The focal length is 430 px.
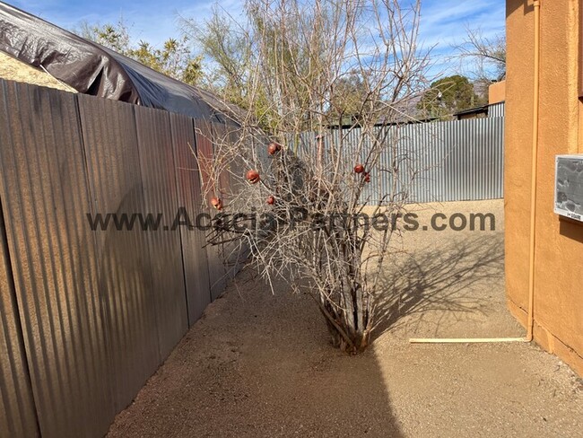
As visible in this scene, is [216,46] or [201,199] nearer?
[201,199]

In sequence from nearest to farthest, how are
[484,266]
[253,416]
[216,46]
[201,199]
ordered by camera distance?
1. [253,416]
2. [201,199]
3. [484,266]
4. [216,46]

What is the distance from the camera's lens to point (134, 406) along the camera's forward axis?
3.08 metres

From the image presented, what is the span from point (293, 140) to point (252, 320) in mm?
2085

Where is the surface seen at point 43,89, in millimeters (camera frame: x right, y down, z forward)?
(-1283, -670, 2246)

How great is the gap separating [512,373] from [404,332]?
39.5 inches

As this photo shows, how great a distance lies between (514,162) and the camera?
3.96 meters

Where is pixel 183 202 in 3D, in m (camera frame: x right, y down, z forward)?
(-1.09, -0.17, 4.39)

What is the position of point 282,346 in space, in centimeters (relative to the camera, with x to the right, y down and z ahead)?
(-8, 116, 399)

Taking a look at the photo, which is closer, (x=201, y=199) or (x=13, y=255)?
(x=13, y=255)

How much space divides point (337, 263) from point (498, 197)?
33.7ft

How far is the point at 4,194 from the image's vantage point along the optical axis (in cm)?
195

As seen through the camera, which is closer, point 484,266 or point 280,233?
point 280,233

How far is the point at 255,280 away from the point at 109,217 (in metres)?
3.31

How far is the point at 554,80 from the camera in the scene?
3.17 meters

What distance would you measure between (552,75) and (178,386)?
3.66 m

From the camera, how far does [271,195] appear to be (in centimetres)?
340

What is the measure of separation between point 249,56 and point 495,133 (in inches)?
397

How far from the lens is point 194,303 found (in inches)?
182

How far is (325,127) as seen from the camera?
11.3 ft

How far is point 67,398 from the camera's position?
2.33 metres

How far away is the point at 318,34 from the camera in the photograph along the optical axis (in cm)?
317

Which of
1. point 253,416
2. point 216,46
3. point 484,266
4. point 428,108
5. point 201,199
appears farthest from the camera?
point 216,46
